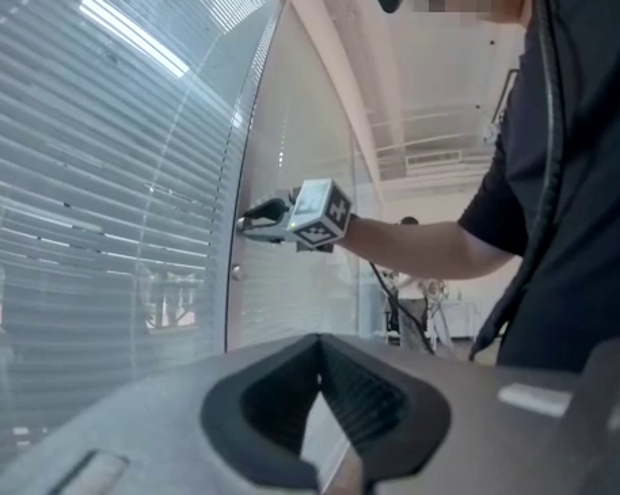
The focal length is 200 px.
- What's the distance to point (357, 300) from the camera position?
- 125.3 centimeters.
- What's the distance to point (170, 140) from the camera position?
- 26.8 centimeters.
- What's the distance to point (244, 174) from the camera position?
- 42.4 centimeters.
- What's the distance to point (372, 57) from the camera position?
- 165.6 centimeters.
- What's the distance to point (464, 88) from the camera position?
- 176.4 centimeters.
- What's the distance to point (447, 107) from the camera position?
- 212.1 centimeters.
